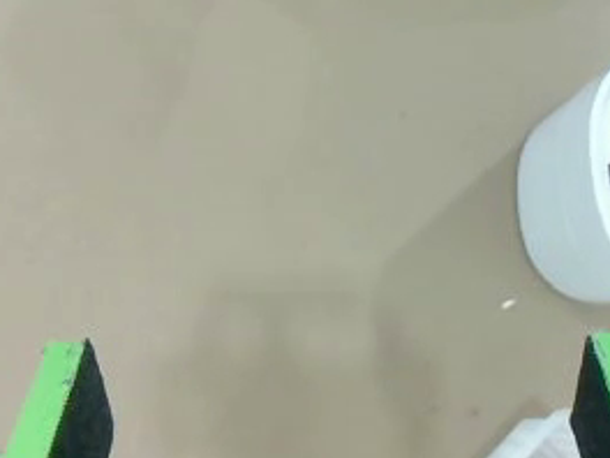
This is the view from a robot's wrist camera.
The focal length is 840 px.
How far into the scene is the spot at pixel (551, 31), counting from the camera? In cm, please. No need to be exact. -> 54
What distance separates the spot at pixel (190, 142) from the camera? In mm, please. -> 525
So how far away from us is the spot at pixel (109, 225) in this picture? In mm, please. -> 517
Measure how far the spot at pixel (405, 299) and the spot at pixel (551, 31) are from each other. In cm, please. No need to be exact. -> 21
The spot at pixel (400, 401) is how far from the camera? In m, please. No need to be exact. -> 0.51
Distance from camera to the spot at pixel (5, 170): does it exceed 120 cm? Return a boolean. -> false
